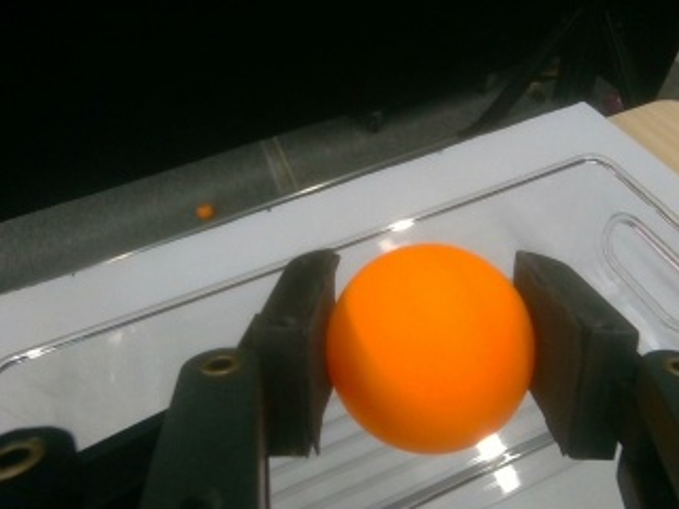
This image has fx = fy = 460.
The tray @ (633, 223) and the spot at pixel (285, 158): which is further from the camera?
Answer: The spot at pixel (285, 158).
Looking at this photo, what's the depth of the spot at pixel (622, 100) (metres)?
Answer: 1.18 metres.
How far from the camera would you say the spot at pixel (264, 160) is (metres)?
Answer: 1.37 metres.
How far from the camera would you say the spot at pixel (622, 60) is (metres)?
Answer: 1.12 metres.
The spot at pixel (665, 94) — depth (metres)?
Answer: 1.43 metres.
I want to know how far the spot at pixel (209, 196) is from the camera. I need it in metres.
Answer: 1.31 metres.
